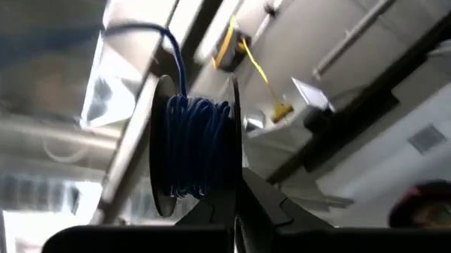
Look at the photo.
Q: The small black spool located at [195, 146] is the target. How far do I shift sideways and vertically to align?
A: Left by 1.8 cm, then up by 1.3 cm
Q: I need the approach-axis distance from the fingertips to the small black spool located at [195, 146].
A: 0.7 cm
